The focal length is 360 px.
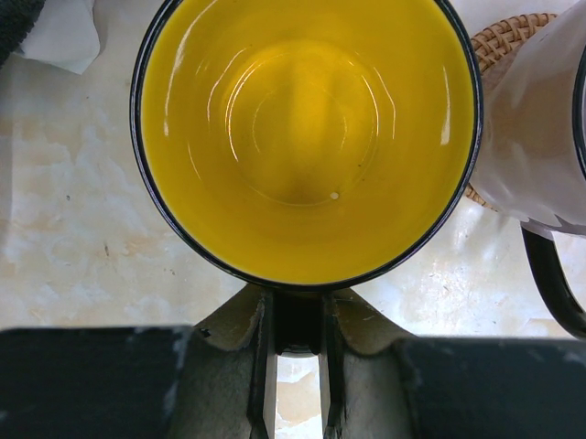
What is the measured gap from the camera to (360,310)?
0.293 ft

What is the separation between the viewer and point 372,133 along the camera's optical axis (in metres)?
0.134

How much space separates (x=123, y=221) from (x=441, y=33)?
172 millimetres

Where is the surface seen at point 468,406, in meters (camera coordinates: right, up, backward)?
(0.014, -0.016, -0.030)

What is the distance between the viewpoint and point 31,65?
0.183 metres

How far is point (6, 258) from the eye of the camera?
196mm

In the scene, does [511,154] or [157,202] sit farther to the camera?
[511,154]

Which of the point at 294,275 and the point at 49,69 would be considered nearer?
the point at 294,275

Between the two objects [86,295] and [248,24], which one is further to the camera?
[86,295]

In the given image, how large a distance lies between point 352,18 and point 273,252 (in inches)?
3.04

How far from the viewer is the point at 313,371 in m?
0.198

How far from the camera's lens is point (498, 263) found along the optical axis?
0.188 metres

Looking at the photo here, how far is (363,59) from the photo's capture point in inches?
4.92

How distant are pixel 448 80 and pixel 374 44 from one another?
0.031 meters

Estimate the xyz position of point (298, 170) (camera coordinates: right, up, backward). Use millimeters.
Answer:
(0, 19, -140)

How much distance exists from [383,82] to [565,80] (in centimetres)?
5.3

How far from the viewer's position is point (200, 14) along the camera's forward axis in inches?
3.75
